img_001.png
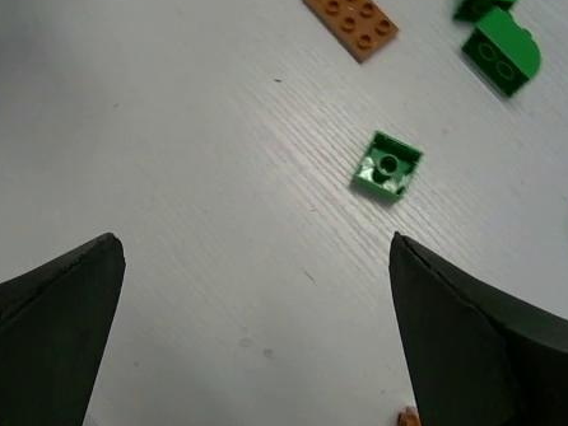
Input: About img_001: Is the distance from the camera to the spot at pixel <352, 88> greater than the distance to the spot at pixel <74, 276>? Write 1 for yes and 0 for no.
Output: 1
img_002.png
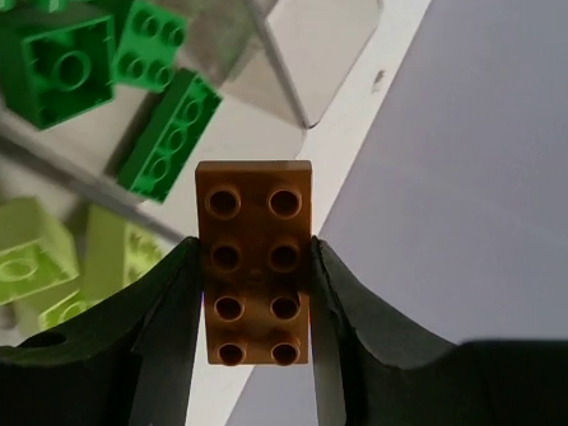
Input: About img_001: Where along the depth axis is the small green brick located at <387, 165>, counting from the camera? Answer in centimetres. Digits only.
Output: 30.8
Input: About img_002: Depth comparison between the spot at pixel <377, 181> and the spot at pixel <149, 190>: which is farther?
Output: spot at pixel <377, 181>
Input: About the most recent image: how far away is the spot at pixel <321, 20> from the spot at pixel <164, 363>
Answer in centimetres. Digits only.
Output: 22.5
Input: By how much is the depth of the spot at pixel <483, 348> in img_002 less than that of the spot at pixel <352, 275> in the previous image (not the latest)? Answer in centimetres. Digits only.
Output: 27.6
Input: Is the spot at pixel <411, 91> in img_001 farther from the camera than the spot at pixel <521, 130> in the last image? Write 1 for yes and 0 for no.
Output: 0
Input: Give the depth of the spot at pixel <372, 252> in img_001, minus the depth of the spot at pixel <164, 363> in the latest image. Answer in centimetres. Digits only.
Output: 21.5
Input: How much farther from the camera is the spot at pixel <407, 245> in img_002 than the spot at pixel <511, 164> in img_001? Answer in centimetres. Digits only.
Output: 24.7
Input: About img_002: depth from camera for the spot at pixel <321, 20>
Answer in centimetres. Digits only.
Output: 27.2
